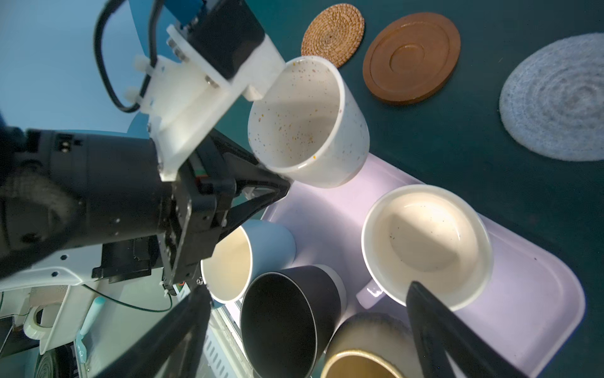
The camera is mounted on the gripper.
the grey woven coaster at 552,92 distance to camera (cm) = 19.8
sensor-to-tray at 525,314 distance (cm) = 18.6
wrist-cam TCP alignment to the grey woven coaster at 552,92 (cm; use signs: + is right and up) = (23.7, 6.3)
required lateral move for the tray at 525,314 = right
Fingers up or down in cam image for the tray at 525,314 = down
